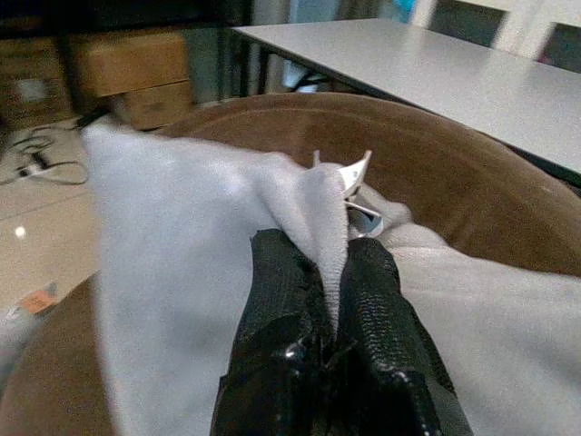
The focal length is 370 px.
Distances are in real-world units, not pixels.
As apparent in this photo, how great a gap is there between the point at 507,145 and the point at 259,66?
2.052ft

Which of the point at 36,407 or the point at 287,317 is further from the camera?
the point at 36,407

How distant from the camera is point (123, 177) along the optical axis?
0.150 meters

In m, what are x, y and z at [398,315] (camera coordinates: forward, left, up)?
(0.062, -0.018, -0.017)

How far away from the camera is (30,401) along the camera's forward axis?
19.76 inches

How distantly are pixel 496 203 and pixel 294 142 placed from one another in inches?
12.25

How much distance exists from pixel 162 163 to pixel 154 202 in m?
0.017

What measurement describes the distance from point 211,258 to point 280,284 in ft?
0.166

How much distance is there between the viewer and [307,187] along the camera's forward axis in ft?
0.291

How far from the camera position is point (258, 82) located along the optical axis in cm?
96.4

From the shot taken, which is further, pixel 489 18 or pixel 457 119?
pixel 489 18

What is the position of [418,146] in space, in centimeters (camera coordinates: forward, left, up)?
(53.2, -18.5, 10.0)

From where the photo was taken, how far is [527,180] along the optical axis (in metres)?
0.464

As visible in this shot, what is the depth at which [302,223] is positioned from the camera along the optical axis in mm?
81

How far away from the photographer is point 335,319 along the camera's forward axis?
0.068 meters

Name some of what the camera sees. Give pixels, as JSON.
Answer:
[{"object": "small white tag", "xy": [356, 177]}]

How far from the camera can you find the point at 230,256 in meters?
0.108

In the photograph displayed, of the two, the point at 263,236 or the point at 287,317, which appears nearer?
the point at 287,317
